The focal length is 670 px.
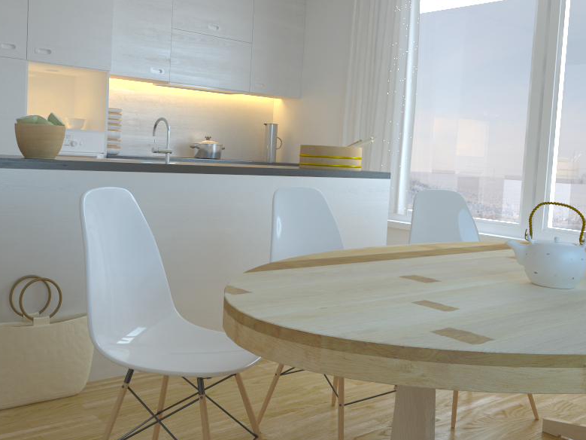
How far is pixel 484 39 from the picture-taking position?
4799 mm

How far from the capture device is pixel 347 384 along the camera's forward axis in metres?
3.05

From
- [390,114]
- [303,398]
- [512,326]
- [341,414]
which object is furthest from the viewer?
[390,114]

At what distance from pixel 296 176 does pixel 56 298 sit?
1.39 metres

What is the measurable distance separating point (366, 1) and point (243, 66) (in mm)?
1157

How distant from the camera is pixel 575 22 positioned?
14.1 ft

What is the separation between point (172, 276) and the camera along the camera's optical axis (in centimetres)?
309

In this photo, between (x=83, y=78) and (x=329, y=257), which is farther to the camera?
(x=83, y=78)

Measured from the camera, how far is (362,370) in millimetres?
1099

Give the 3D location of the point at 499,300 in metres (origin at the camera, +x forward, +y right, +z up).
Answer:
(1.48, 0.45, -0.18)

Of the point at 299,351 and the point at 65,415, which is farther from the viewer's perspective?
the point at 65,415

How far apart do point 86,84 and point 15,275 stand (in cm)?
267

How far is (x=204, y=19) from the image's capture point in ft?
17.6

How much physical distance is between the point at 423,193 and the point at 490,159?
1.93m

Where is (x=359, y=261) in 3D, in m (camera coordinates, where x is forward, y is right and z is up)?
(1.94, 0.19, -0.12)

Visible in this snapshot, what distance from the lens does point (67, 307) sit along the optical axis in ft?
9.06

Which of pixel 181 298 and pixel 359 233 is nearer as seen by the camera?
pixel 181 298

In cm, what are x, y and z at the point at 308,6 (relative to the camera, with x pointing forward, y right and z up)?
(603, 14, 195)

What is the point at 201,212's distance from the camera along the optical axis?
3.15 m

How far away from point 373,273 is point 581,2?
3369 millimetres

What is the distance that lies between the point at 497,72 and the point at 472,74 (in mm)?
201

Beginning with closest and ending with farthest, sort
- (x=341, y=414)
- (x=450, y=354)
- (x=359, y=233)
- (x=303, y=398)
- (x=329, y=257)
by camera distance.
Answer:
(x=450, y=354), (x=329, y=257), (x=341, y=414), (x=303, y=398), (x=359, y=233)

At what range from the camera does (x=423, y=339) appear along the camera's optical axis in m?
1.12
